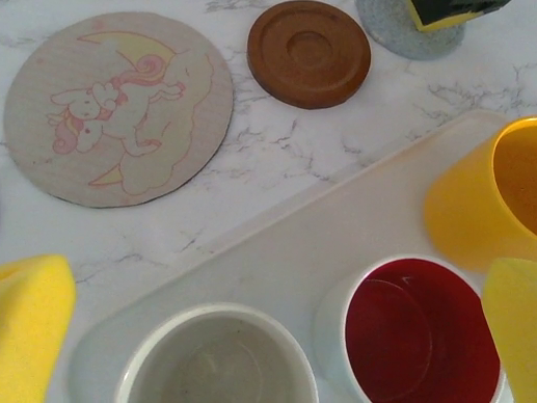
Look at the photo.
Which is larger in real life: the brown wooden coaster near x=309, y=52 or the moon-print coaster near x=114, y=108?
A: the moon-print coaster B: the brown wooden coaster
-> A
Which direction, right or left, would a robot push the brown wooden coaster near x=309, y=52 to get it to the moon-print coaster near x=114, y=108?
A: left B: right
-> A
